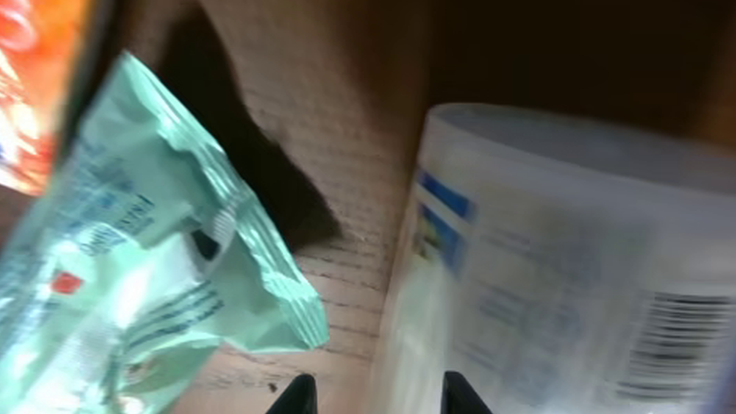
**What distance separates the spot at pixel (x=307, y=400) from the spot at pixel (x=463, y=66) in inches?**
4 in.

**What distance separates the spot at pixel (x=410, y=83) from the spot at pixel (x=103, y=197) in inches?**
3 in.

**What distance separates the spot at pixel (x=11, y=136) from the spot at pixel (x=455, y=117) in inches?**
4 in.

**Tell me if the spot at pixel (x=410, y=83) is beyond 4 in from the camera.**
Yes.

**The spot at pixel (x=455, y=117) is how far from the camera in inches?**
6 in.

**the spot at pixel (x=11, y=136) or the spot at pixel (x=307, y=400) nearer to camera**
The spot at pixel (x=307, y=400).

**Work out how far the spot at pixel (x=103, y=197) is from the camera's viewpoint. (Unit: inches)**
5 in.

**Let me know the depth of the spot at pixel (x=463, y=66). (Unit: inches)**
5 in.

